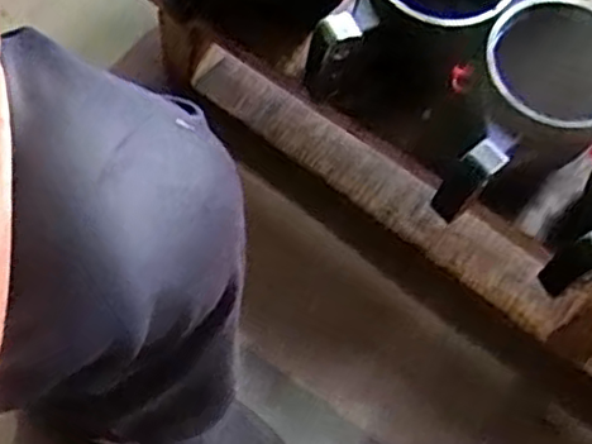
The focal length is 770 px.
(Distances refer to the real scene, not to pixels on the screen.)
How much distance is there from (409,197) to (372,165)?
50mm

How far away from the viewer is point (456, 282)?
794 millimetres

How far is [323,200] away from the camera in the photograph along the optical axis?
2.687 feet

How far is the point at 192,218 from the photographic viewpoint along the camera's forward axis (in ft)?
0.885

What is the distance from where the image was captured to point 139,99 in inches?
10.92

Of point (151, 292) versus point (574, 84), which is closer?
point (151, 292)

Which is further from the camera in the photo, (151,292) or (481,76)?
(481,76)

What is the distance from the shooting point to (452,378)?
2.449 feet

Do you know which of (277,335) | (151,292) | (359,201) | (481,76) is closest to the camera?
(151,292)

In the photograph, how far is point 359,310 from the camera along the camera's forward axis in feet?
2.498

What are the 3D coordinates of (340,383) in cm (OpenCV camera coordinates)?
(4.1, 15.4, 73.0)

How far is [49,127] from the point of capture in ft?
0.840

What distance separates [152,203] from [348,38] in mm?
411

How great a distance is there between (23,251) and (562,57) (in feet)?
1.832

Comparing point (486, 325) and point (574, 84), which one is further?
point (486, 325)

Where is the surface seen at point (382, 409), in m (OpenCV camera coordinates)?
(0.080, 0.177, 0.728)

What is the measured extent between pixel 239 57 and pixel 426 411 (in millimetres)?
376

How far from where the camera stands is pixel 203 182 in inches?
10.91

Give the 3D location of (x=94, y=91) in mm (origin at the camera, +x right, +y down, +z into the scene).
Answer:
(-70, -44, 268)

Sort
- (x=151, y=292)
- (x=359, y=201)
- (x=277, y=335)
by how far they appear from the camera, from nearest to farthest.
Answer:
(x=151, y=292)
(x=277, y=335)
(x=359, y=201)

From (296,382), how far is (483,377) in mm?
177

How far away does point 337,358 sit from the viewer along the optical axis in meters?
0.739

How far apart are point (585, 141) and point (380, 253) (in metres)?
0.229
